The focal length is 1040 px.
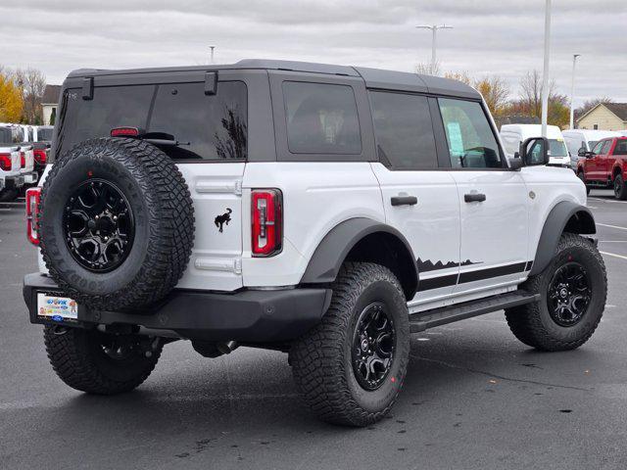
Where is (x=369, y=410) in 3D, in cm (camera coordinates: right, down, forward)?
(30, 94, 557)

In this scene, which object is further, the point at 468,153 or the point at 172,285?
the point at 468,153

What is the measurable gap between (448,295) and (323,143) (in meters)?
1.59

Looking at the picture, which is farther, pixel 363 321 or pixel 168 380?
pixel 168 380

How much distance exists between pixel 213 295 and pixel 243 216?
16.6 inches

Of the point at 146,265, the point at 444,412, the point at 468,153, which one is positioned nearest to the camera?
the point at 146,265

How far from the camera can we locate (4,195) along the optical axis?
950 inches

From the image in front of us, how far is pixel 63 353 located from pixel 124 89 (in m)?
1.61

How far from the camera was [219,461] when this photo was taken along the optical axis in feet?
16.4

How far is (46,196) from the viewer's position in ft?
17.4

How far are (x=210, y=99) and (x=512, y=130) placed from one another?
1370 inches

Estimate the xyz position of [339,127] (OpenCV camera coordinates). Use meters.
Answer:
(0.15, -0.60, 5.84)

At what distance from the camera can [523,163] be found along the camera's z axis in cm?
741

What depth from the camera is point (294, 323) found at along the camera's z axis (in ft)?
16.9

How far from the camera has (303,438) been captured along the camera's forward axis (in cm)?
543

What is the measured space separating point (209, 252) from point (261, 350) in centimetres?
265

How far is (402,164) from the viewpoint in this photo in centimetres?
625

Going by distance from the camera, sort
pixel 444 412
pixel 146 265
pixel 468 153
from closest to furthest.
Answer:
pixel 146 265 → pixel 444 412 → pixel 468 153

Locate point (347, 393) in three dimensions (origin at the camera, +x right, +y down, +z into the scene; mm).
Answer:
(175, 820, 5406)

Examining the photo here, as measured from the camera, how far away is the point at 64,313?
219 inches

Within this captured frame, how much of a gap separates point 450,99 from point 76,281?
2.99 metres

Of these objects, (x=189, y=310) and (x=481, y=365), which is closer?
(x=189, y=310)

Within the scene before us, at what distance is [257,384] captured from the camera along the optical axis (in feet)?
21.8
